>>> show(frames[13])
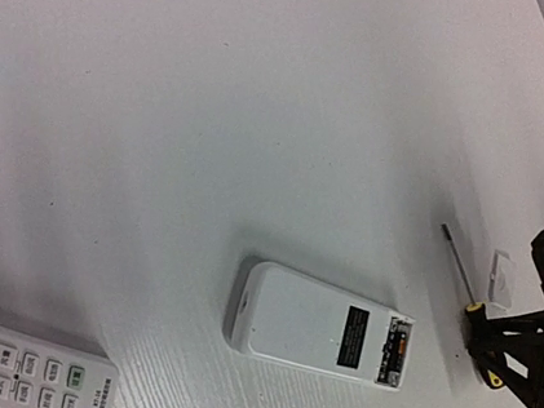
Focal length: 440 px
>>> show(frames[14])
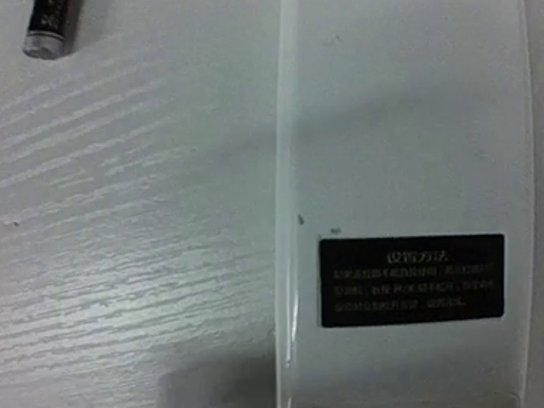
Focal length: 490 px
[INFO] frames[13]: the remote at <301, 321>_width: 5cm
